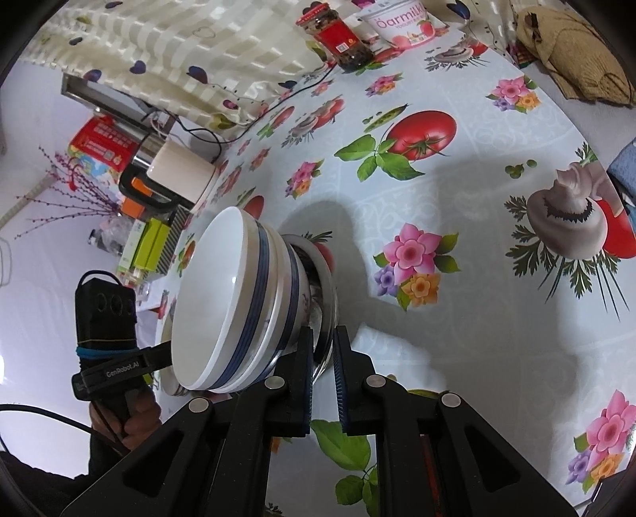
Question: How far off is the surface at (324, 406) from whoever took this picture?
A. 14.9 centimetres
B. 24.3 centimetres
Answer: A.

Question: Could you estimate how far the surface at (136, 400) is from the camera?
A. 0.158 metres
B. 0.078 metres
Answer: A.

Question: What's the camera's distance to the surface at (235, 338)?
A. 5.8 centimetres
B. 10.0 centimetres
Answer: B.

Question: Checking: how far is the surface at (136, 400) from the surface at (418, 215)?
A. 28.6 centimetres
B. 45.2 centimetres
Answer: A.

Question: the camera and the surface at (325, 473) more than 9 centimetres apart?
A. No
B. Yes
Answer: B.

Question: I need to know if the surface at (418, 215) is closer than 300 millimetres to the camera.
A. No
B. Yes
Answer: B.

